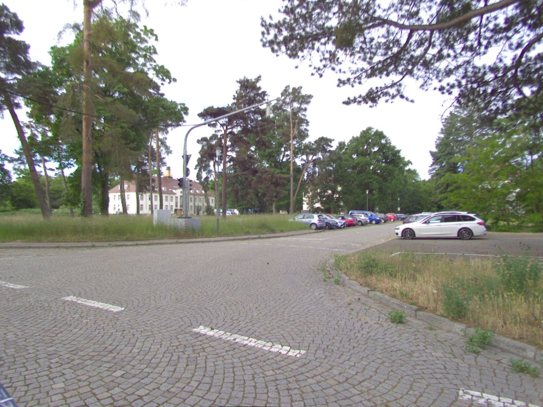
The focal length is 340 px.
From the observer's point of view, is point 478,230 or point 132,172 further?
point 132,172

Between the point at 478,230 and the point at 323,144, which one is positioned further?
the point at 323,144

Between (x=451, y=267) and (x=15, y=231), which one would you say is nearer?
(x=451, y=267)

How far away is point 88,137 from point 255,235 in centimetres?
1153

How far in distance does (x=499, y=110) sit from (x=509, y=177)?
13769 mm

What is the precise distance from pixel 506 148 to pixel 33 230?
98.4 ft

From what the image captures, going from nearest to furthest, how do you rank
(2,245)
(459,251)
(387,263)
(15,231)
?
(387,263), (459,251), (2,245), (15,231)

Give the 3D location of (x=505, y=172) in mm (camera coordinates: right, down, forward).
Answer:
(15823, -2051, 24256)

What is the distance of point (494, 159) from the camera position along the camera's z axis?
88.1 feet

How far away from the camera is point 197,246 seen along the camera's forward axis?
16.1 m

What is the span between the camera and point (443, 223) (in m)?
19.8

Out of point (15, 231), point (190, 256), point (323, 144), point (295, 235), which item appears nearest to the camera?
point (190, 256)

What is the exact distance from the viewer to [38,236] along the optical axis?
16.3 m

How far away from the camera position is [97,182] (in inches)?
1061

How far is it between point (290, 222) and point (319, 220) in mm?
3332

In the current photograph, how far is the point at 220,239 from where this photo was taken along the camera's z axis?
19907 millimetres

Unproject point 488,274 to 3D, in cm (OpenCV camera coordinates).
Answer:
(457, 145, 754)

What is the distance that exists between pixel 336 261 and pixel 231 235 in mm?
12026

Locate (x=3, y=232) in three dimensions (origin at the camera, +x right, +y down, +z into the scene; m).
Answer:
(-13.45, 1.41, 16.07)

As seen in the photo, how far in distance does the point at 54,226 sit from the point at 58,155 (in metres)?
14.0

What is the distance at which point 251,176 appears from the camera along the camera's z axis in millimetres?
38085

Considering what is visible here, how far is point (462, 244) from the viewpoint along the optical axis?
16.8 m

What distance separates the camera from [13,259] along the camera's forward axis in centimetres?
1088
